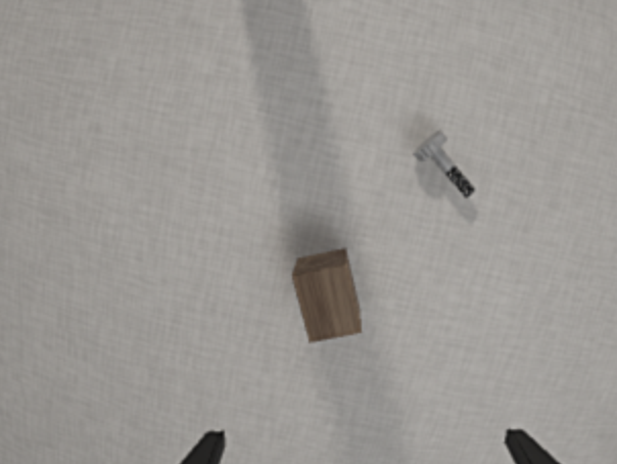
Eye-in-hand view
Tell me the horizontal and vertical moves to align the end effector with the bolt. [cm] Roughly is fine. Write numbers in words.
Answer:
Eight centimetres right, five centimetres up.
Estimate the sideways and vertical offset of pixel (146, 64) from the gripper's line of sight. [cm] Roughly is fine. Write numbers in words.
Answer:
Sixteen centimetres left, thirteen centimetres up.
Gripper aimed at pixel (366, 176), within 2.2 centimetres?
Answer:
No.
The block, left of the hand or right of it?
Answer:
Left.
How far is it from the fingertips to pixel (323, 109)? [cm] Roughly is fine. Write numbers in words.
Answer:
Thirty-one centimetres.
